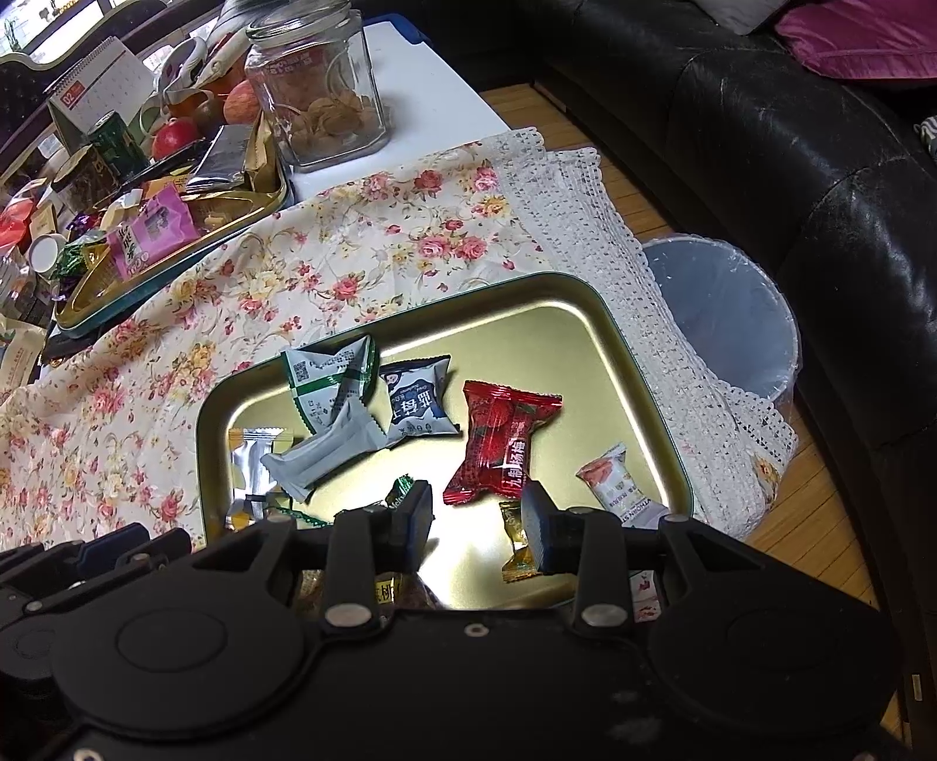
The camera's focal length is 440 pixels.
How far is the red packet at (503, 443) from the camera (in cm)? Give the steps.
Physical size: about 6.7 cm
Endpoints: (494, 494), (514, 388)
Size in the image = sqrt((514 - 494)^2 + (494 - 388)^2) = 108 px
Distance = focal length * physical size / size in the image = 440 * 6.7 / 108 = 27.3 cm
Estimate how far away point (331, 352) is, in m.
0.30
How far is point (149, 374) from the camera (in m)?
0.33
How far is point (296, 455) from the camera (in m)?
0.26
